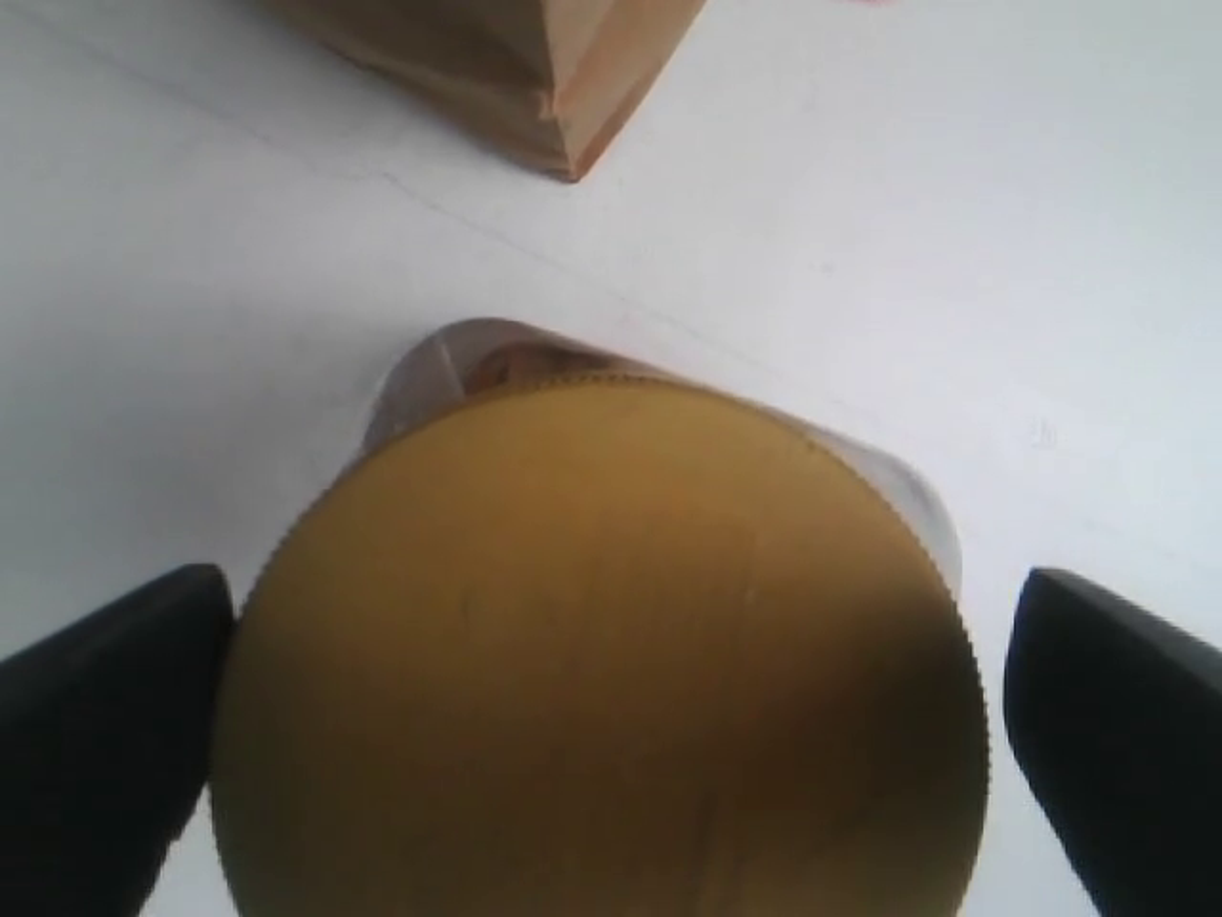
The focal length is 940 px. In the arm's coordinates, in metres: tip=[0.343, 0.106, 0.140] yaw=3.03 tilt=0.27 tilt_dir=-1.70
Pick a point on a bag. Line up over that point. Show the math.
Bag: at (545, 77)
Spot straight below the gripper: (621, 684)
Gap right in the picture ≈ -0.013 m
Gap up in the picture ≈ 0.090 m
Picture right, in the arm's axes = (cos(yaw), sin(yaw)) = (cos(3.03), sin(3.03)) = (-0.994, 0.111)
Picture up, in the arm's axes = (-sin(yaw), cos(yaw)) = (-0.111, -0.994)
Move = gap right × picture right + gap up × picture up = -0.013 × (-0.994, 0.111) + 0.090 × (-0.111, -0.994) = (0.003, -0.091) m
Target = tip + move = (0.343, 0.106) + (0.003, -0.091) = (0.346, 0.015) m
Distance to move = √(0.003² + (-0.091)²) = 0.091 m
Lined up already (within 0.02 m)? 0.091 ≥ 0.02, so no
